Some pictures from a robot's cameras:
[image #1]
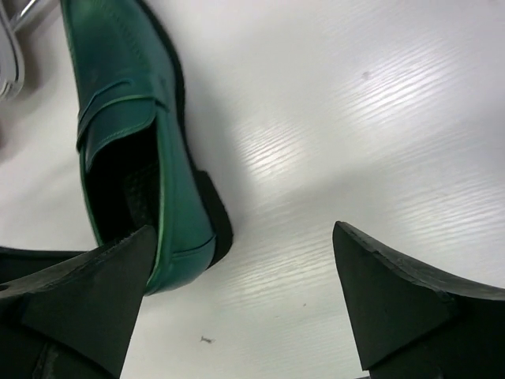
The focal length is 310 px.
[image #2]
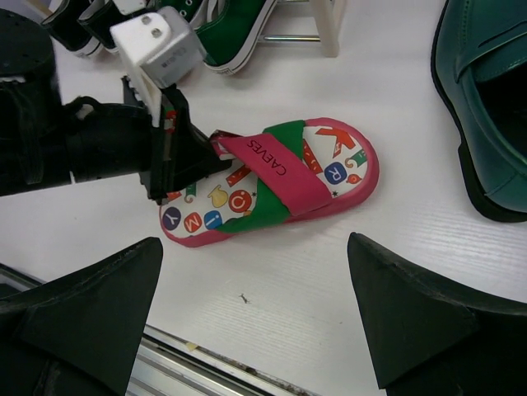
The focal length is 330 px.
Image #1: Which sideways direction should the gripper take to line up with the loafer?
left
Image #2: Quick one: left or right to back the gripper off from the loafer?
left
